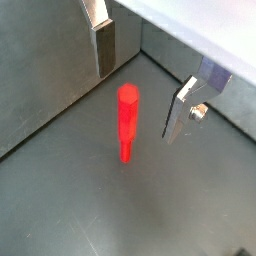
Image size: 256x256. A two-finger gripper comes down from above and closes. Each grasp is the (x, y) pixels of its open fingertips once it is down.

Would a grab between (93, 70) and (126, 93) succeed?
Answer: No

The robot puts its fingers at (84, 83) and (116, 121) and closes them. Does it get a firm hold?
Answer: No

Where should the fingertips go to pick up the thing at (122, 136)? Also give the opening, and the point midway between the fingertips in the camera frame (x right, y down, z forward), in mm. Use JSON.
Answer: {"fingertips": [[108, 117], [145, 120]], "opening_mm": 43, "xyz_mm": [2, -9, 182]}

